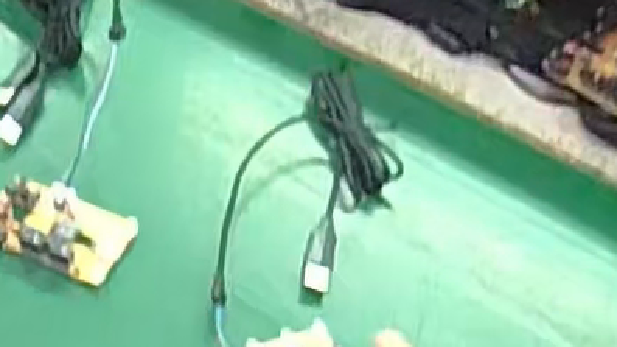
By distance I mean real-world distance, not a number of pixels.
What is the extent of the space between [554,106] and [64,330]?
0.34m

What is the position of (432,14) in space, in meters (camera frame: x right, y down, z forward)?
(0.083, -0.107, 0.693)

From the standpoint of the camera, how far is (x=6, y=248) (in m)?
0.52

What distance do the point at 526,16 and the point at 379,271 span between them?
9.12 inches

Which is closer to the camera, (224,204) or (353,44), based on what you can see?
(224,204)

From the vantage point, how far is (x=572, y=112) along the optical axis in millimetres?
651

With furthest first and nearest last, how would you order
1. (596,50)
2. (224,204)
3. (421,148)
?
(596,50) > (421,148) > (224,204)

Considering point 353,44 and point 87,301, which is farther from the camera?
point 353,44

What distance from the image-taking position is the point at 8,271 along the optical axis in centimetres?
51.3

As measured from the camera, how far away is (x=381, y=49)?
0.69 meters

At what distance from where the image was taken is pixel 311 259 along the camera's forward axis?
0.54m

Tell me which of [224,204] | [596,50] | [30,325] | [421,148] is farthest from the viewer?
[596,50]

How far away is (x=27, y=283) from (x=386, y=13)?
12.60 inches

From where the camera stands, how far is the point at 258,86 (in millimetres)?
669

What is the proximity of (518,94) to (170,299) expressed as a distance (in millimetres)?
279

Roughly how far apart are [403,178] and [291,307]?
0.399 ft

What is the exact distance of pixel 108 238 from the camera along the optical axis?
1.731 ft

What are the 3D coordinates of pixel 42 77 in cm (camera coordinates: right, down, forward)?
(-16.4, -6.0, 61.2)

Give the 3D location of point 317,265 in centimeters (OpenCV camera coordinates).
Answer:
(0.5, 4.9, 53.8)

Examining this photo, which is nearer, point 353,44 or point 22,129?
point 22,129

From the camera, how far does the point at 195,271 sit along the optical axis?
51.6 cm

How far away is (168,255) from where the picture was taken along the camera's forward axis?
525 mm

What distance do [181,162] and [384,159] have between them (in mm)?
118
